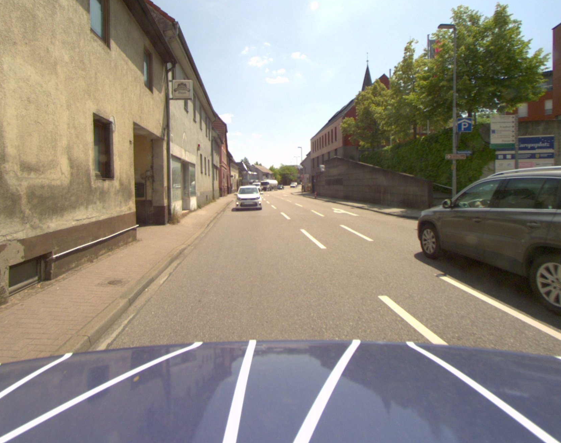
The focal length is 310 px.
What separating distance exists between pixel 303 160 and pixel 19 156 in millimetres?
59947

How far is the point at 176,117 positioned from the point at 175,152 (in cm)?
150

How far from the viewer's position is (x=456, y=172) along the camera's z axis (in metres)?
17.2

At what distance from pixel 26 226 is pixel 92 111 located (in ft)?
8.70

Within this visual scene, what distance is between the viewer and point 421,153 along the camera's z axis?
20359 millimetres

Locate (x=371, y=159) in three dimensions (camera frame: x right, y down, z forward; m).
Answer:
(8.48, -6.08, 29.73)

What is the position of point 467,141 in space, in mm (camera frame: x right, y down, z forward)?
(9445, -4161, 16242)

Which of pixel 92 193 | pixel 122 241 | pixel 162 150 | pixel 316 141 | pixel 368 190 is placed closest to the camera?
pixel 92 193

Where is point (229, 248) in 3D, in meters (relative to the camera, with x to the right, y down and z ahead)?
(-1.39, 0.69, 8.10)

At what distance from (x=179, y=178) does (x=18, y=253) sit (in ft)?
31.9

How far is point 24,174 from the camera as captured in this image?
3.59m

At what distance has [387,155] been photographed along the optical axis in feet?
84.7

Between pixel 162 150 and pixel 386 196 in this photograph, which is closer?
pixel 162 150

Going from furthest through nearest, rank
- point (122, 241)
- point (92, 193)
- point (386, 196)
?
1. point (386, 196)
2. point (122, 241)
3. point (92, 193)

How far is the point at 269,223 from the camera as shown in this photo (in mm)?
12810

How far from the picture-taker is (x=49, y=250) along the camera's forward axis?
13.5 ft

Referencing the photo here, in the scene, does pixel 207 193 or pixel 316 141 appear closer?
pixel 207 193

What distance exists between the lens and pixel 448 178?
58.8ft

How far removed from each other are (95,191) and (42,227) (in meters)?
1.60

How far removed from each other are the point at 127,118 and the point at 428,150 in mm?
17831

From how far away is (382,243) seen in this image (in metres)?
8.55

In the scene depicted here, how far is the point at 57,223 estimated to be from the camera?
4.32m

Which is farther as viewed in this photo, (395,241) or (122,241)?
(395,241)
